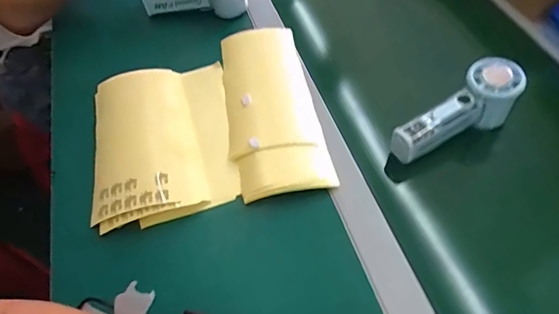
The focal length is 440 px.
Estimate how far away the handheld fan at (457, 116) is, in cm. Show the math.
Edges: (402, 164), (520, 66)
Physical span ≈ 17.4 cm
Apparent span = √((520 - 402)² + (164 - 66)²) = 153 px
Depth = focal length × physical span / apparent span = 440 × 17.4 / 153 = 50.0 cm
